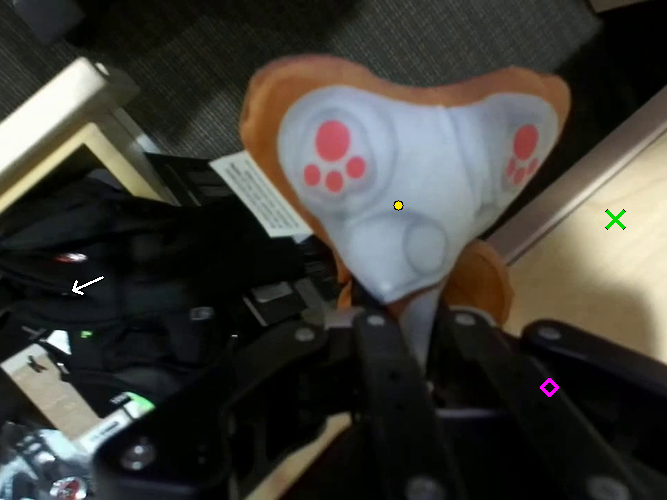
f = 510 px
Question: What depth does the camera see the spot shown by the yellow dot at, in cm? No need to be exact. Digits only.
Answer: 13

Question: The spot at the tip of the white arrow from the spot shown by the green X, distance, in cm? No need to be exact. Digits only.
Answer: 32

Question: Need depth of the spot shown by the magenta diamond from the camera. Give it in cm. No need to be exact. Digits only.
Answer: 10

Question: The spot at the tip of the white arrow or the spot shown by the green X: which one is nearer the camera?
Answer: spot shown by the green X

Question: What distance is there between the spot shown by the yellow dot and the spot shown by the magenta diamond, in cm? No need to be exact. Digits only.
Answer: 5

